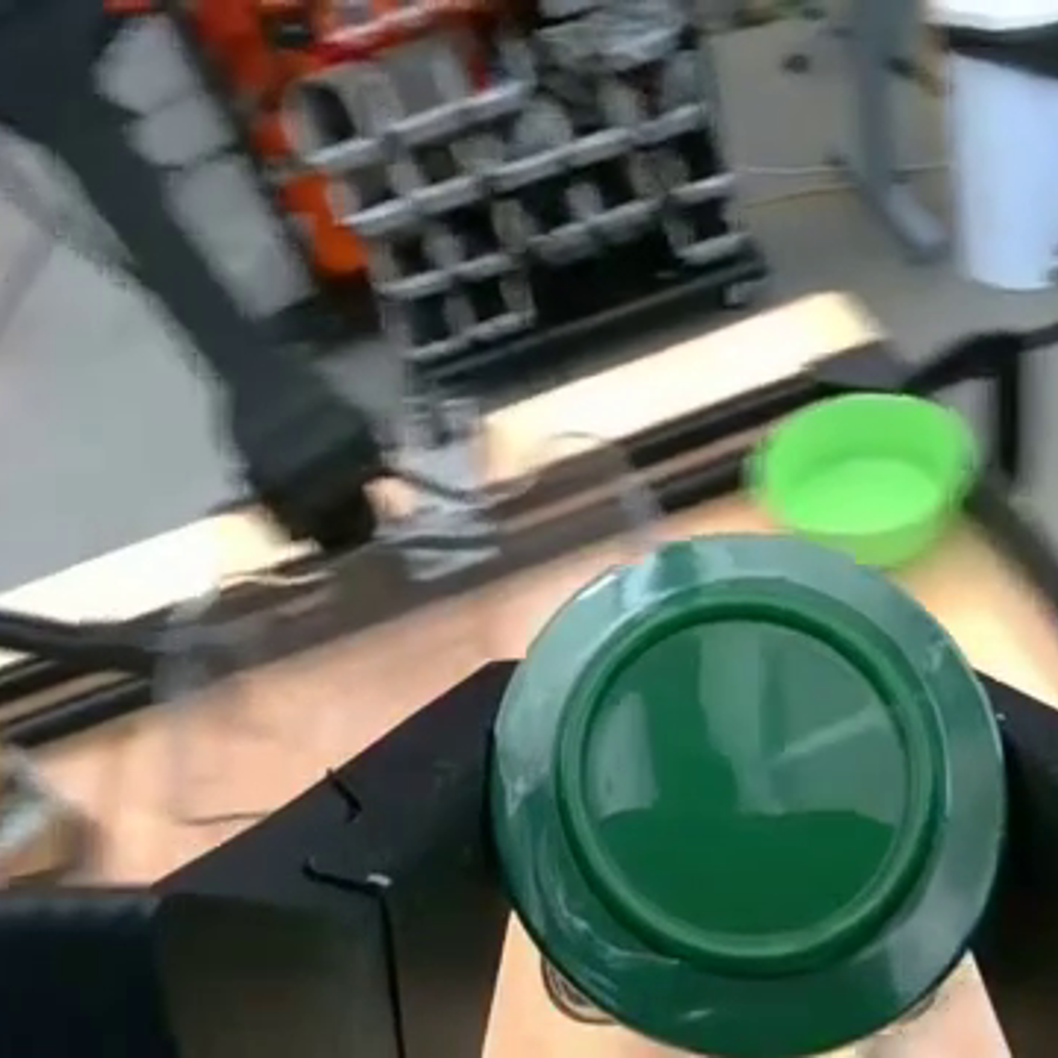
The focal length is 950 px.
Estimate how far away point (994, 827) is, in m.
0.079
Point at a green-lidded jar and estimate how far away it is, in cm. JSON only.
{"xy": [747, 789], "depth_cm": 8.0}
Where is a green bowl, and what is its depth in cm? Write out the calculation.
Location: (865, 465)
Edges: (773, 429), (957, 507)
Apparent span = sqrt((957 - 773)**2 + (507 - 429)**2) = 200 px
Physical span ~ 12.3 cm
Depth = focal length * physical span / apparent span = 950 * 12.3 / 200 = 58.4 cm
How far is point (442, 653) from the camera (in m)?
0.594
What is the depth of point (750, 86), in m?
3.373
